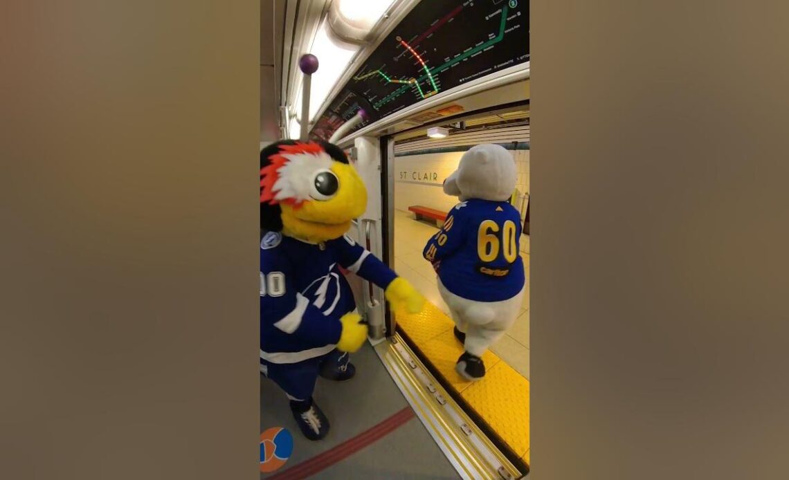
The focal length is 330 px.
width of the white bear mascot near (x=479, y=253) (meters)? 0.80
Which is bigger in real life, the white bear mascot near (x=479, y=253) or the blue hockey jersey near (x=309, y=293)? white bear mascot
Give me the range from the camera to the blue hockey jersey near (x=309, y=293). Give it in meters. 1.96
